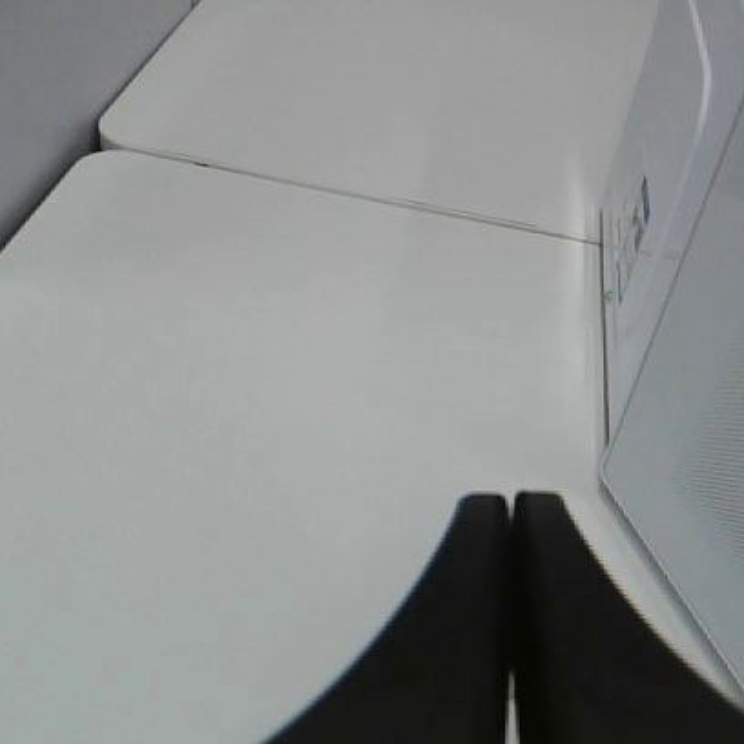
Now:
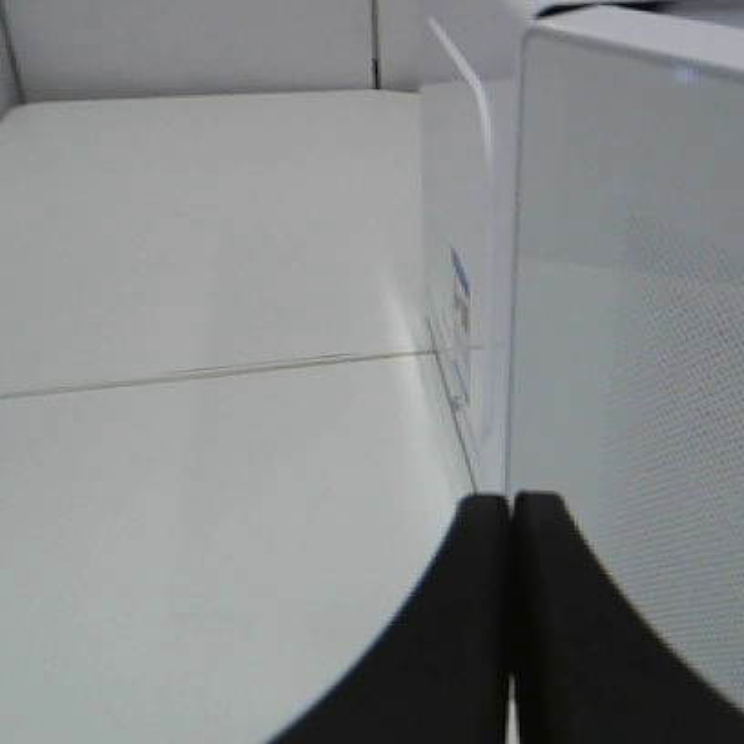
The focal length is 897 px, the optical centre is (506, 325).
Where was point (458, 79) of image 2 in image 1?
[694, 44]
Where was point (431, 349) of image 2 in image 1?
[598, 241]
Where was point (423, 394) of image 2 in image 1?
[583, 278]
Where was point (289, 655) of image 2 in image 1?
[445, 445]
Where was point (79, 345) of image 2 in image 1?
[323, 157]
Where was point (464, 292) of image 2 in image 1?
[643, 217]
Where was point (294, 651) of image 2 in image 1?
[449, 443]
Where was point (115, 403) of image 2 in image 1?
[345, 215]
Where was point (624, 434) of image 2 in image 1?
[734, 374]
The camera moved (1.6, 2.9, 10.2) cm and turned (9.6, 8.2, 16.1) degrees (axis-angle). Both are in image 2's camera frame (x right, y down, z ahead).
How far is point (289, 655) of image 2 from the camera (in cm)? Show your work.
Same point in image 1: (445, 445)
Lens distortion: small
Corrected for the turn = (445, 445) rotated by (-9.6, -8.2, -16.1) degrees = (370, 637)
Disparity in x = 370 - 289 = 81 px
Pixels from centre = 370 - 506 = -136 px
Depth = (focal length * move right - pixels from centre * move ahead) / disparity = (897 * 1.6 - (-136) * 10.2) / 81 = (1435.2 - (-1387.2)) / 81 = 2822.4 / 81 = 34.8 cm
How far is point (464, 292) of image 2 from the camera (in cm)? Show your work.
Same point in image 1: (643, 217)
Lens distortion: small
Corrected for the turn = (643, 217) rotated by (-9.6, -8.2, -16.1) degrees = (501, 351)
Disparity in y = 351 - 292 = 59 px
Pixels from centre = 351 - 325 = 26 px
Depth = (focal length * move down - pixels from centre * move ahead) / disparity = (897 * 2.9 - 26 * 10.2) / 59 = (2601.3 - 265.2) / 59 = 2336.1 / 59 = 39.6 cm
